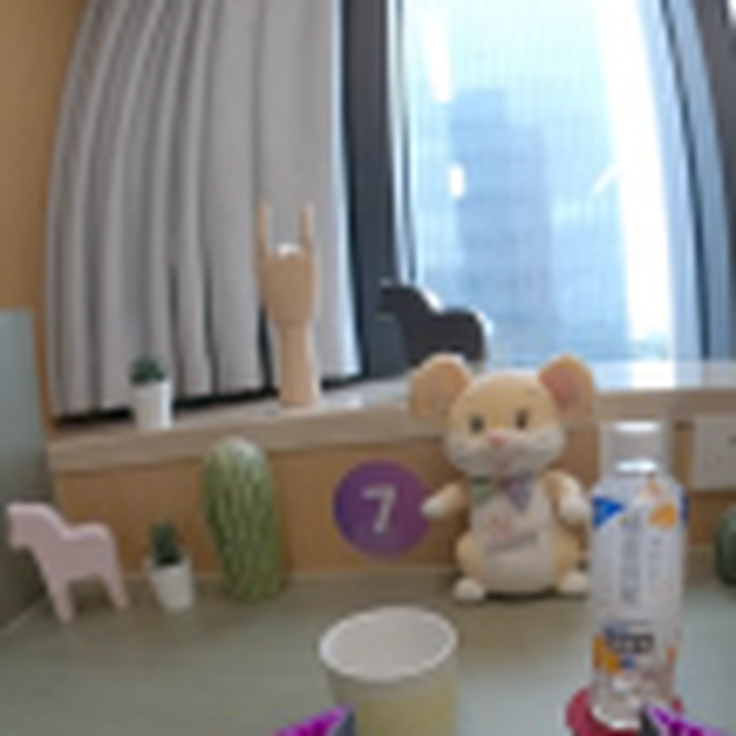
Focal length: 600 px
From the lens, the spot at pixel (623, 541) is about 32 cm away.
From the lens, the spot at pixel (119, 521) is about 78 cm away.
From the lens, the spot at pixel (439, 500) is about 61 cm away.
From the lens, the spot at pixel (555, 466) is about 66 cm away.
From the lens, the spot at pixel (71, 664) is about 53 cm away.
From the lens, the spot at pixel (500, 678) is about 44 cm away.
